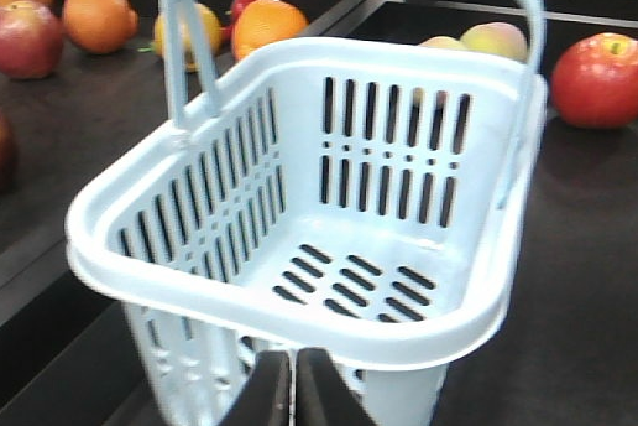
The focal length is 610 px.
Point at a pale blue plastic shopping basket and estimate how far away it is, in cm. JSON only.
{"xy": [218, 175], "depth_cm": 40.6}
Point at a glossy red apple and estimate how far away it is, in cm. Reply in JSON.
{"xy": [605, 78], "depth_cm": 58.9}
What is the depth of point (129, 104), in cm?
72.7
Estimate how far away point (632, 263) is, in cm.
47.9
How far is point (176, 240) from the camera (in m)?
0.35
